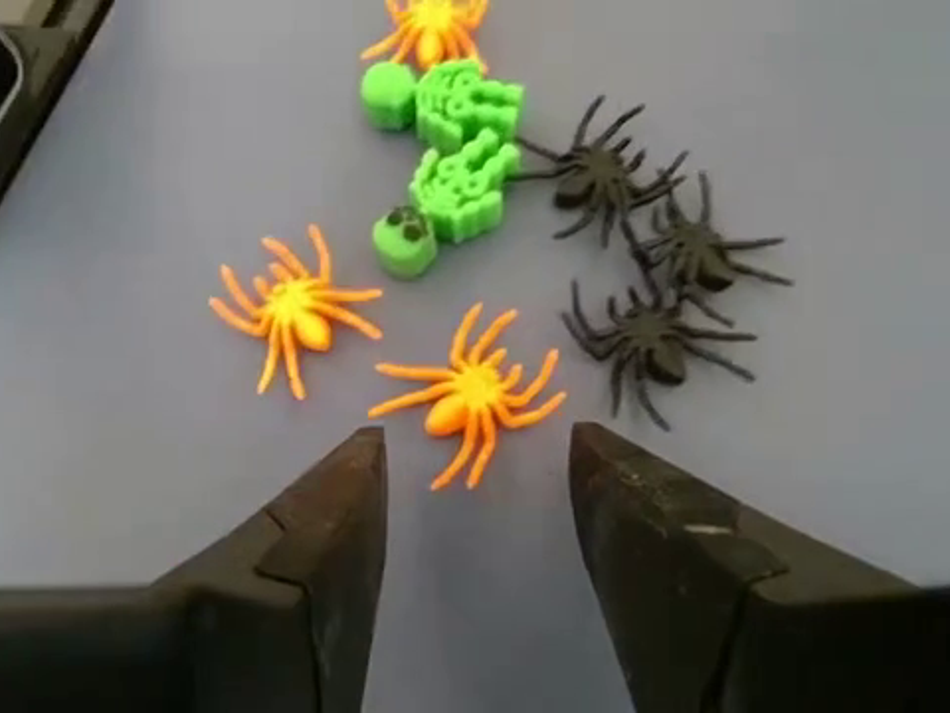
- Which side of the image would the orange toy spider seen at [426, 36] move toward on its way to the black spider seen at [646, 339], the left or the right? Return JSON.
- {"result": "right"}
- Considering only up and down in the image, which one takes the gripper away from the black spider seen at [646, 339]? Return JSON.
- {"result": "down"}
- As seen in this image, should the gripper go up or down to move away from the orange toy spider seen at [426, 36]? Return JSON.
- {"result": "down"}
